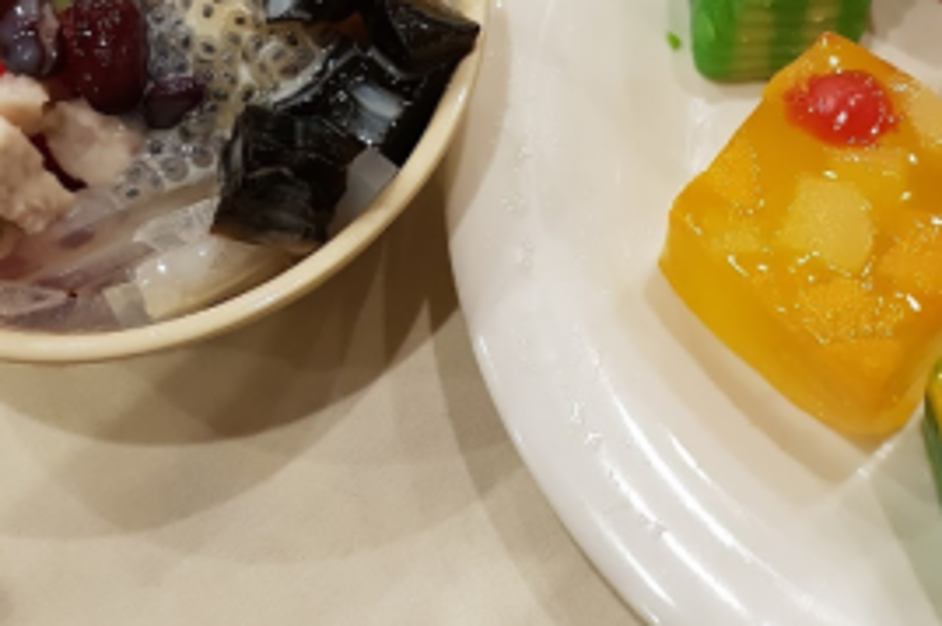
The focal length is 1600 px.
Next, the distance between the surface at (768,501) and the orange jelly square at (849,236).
About 3.6 cm apart.
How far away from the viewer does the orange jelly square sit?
21.4 cm.
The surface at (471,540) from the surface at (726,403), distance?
About 4.3 cm.
